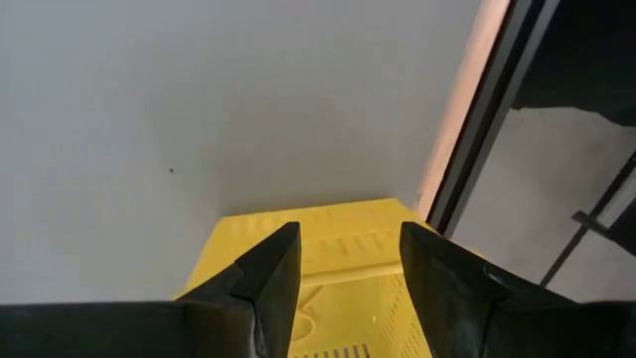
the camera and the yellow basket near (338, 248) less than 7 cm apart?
Nope.
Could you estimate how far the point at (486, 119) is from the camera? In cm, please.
Approx. 15.4 cm.
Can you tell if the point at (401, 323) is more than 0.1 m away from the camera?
Yep.
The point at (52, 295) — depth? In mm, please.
Approx. 160 mm.
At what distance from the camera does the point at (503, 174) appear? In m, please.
Approx. 0.177 m.
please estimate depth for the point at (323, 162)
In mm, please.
Approx. 151 mm.
